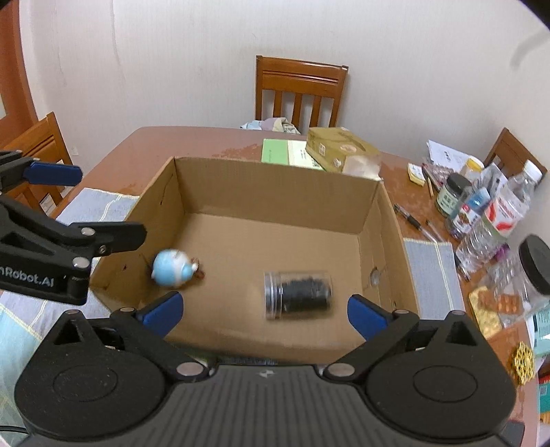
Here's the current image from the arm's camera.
How much distance separates the camera from point (142, 375), in mm? Number only. -> 49
Tell me the distance from the viewpoint to point (152, 319). Use mm. Number only. -> 95
So which is further, point (291, 199) or point (364, 80)? -> point (364, 80)
